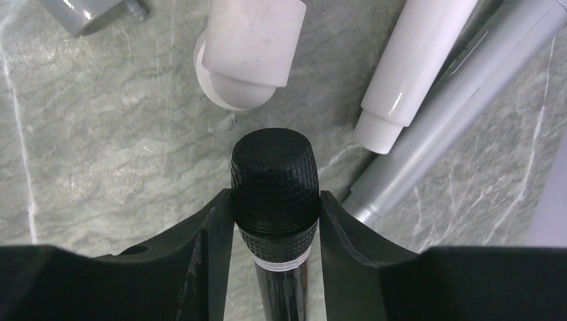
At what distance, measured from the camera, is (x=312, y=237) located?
0.15m

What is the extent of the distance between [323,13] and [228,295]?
0.20 metres

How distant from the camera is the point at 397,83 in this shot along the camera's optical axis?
6.21 inches

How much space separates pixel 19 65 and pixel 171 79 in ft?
0.20

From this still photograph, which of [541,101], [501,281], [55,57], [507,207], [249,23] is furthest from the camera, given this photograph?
[507,207]

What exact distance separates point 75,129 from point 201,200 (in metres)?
0.08

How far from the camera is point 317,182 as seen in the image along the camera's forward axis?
0.460 feet

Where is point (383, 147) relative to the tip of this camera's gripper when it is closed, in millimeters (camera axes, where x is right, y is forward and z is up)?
(62, 23, 26)

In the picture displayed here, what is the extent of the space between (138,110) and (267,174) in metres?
0.08

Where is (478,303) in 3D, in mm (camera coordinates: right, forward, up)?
(20, 30, -15)

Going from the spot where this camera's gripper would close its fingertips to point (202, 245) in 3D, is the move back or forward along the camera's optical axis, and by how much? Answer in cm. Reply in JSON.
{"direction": "back", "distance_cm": 6.3}

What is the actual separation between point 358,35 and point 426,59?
0.131 feet

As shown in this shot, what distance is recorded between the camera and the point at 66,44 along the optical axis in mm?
126

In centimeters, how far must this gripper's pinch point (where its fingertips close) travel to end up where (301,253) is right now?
3.3

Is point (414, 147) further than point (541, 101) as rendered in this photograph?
No

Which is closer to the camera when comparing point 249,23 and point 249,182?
point 249,23

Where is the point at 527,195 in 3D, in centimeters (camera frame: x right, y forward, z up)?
(24.2, 29.1, -3.7)

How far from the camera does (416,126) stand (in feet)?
0.60

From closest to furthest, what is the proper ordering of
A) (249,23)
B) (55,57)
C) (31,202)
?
(249,23) < (55,57) < (31,202)

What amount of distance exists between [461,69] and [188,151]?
0.17 metres

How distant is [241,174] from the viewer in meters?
0.13

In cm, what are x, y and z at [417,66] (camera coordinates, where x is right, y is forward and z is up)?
(6.8, 15.3, 4.9)

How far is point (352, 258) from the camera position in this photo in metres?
0.07

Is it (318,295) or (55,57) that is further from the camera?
(318,295)

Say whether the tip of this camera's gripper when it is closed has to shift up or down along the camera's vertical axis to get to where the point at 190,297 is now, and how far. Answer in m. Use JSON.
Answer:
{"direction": "down", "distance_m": 0.018}

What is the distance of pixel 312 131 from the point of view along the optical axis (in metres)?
0.18

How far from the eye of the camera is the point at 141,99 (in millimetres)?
145
